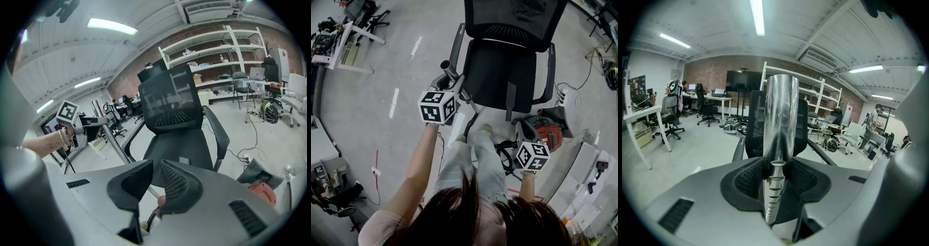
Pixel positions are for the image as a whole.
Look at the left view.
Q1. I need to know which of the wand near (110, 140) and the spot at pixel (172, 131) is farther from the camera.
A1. The spot at pixel (172, 131).

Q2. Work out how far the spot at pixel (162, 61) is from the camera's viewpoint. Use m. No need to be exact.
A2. 1.94 metres.

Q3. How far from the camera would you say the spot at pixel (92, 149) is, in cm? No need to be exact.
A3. 244 centimetres.

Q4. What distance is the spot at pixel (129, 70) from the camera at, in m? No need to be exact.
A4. 3.10 metres.

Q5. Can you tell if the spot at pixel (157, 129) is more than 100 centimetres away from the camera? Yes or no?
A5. No.

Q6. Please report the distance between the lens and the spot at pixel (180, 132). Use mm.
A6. 641 millimetres.

